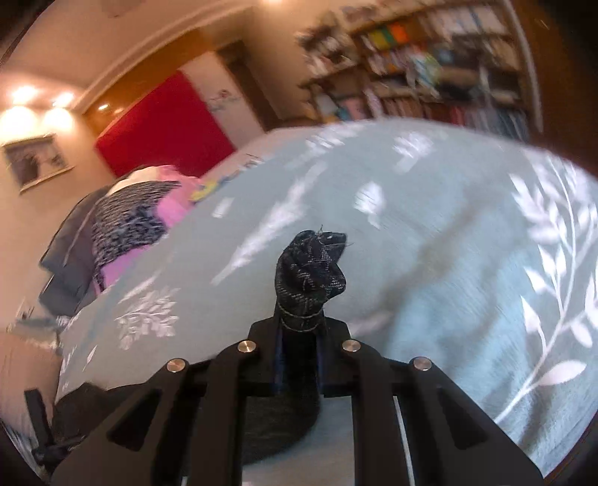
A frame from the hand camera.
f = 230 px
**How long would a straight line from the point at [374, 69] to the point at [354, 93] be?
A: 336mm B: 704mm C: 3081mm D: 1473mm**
B: 704mm

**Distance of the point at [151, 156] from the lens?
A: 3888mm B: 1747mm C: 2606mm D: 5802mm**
C: 2606mm

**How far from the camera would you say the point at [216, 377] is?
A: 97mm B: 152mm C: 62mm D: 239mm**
C: 62mm

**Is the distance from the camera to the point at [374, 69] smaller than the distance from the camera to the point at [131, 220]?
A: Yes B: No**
B: No

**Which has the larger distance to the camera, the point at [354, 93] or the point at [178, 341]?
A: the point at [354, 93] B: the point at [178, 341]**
A: the point at [354, 93]

